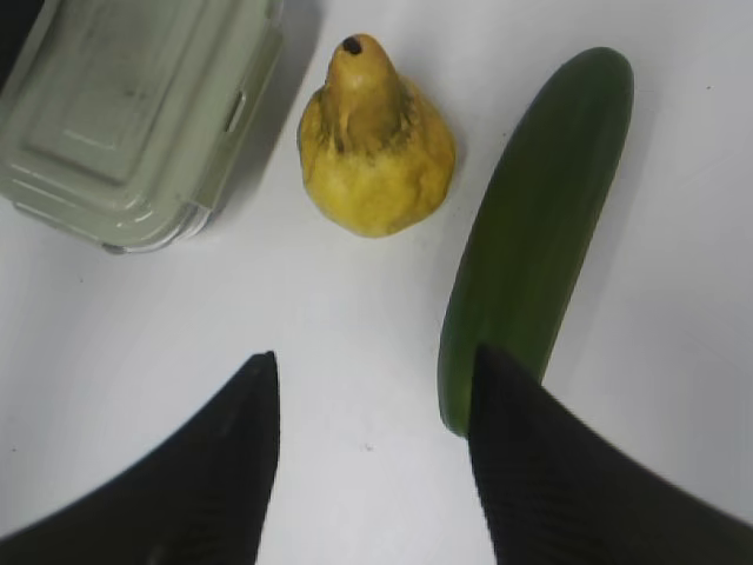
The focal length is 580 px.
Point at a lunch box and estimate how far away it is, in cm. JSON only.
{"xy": [131, 106], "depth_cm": 25.1}
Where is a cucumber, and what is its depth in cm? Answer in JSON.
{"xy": [541, 225], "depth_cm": 23.6}
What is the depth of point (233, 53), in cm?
25.0
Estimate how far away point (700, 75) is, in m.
0.275
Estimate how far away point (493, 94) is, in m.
0.290
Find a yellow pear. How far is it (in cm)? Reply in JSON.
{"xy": [377, 154], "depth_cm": 22.7}
